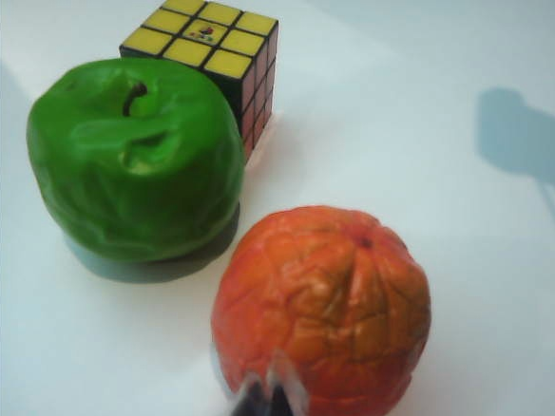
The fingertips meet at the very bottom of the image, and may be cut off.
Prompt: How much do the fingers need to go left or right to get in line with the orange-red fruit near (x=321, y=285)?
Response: right 0.013 metres

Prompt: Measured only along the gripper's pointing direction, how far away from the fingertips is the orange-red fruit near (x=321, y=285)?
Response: 0.028 metres

